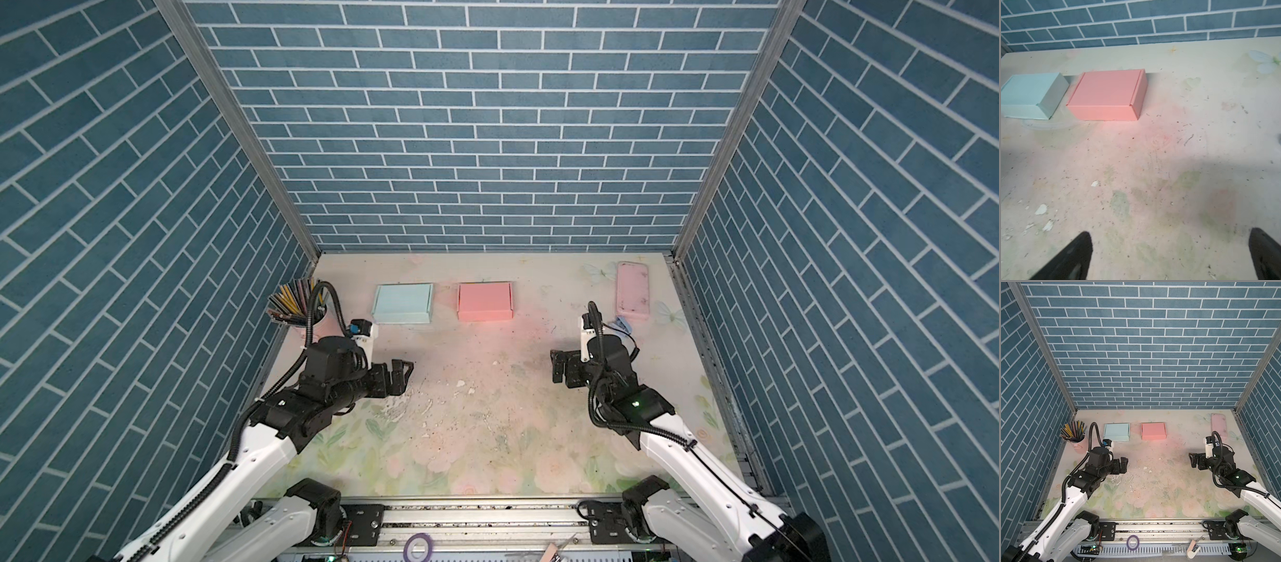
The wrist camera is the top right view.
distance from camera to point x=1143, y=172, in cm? About 29.1 centimetres
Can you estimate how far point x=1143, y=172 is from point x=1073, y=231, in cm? About 14.1 centimetres
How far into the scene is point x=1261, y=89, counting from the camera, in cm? About 29.8 centimetres
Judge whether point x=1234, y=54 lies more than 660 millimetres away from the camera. No
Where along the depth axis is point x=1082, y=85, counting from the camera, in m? About 0.401 metres
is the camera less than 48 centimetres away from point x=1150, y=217 Yes
